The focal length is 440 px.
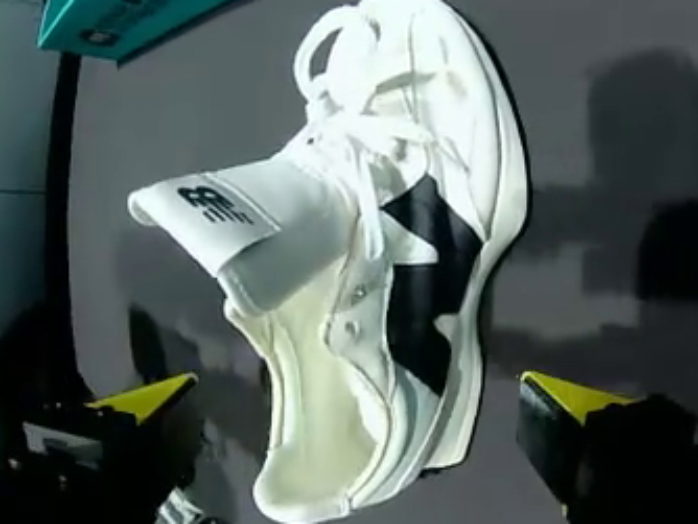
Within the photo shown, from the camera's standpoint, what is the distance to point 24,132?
1829mm

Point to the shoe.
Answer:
[393,247]

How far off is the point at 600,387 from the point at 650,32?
188 millimetres

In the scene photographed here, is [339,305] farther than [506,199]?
No

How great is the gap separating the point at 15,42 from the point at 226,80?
232.3cm

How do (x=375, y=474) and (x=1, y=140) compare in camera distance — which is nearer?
(x=375, y=474)

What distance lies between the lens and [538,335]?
224 mm

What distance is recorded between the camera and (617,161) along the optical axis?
188 millimetres

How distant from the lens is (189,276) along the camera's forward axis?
452mm

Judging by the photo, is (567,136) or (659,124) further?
(567,136)

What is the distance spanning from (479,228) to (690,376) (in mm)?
138

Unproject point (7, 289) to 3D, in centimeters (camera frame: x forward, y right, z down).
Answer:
(187.6, -184.8, 19.2)

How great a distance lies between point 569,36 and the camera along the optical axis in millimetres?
193

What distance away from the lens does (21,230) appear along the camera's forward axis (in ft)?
6.284

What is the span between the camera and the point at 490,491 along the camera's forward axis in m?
0.247

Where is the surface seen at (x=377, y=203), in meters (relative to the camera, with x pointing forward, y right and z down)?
(0.175, 0.011, -0.023)

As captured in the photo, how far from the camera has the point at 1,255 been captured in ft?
6.013

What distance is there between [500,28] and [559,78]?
0.048 meters
